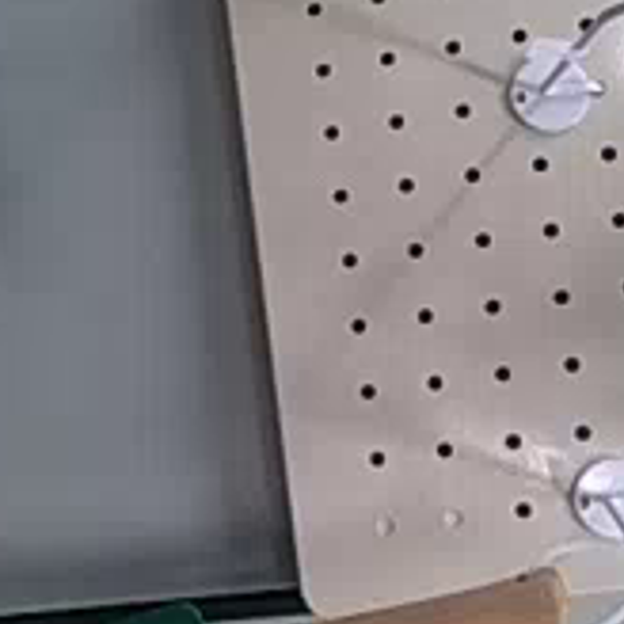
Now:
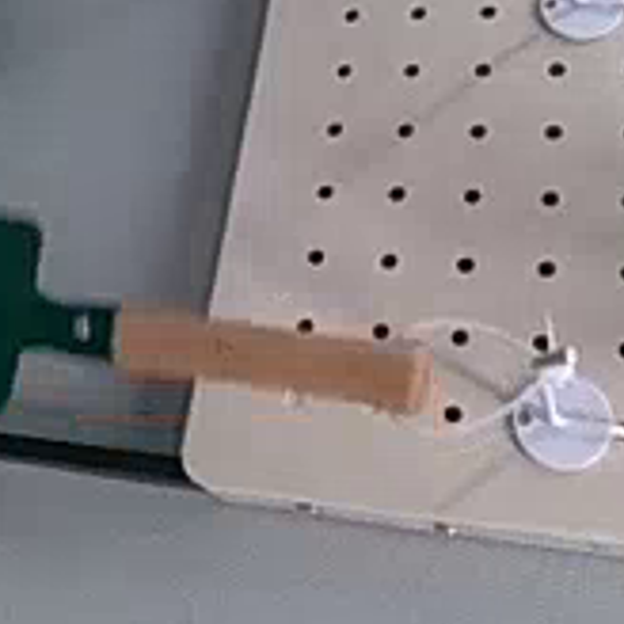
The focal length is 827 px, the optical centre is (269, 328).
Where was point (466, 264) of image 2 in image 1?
[502, 373]
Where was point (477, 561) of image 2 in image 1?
hidden
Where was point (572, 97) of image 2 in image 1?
[560, 191]
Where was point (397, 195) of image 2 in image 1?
[425, 317]
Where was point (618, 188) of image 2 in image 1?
[617, 277]
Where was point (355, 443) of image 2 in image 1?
[449, 552]
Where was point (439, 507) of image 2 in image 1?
hidden
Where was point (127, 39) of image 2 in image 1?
[89, 169]
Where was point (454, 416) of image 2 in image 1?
[524, 510]
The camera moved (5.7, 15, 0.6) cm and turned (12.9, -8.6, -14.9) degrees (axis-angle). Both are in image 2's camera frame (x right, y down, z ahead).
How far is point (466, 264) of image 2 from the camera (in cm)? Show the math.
Match in image 1: (502, 373)
Lens distortion: small
Without the rotation = (502, 373) rotated by (-12.9, 8.6, 14.9) degrees = (610, 655)
Disparity in y = 655 - 264 = 391 px
Pixels from centre = 655 - 328 = 327 px
Depth = (focal length × move down - pixels from centre × move ahead) / disparity = (827 × 15 - 327 × 0.6) / 391 = (12405 - 196.2) / 391 = 12208.8 / 391 = 31.2 cm
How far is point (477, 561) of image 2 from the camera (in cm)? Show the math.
Match in image 1: hidden, so can't triangulate
Estimated depth ≈ 30.1 cm
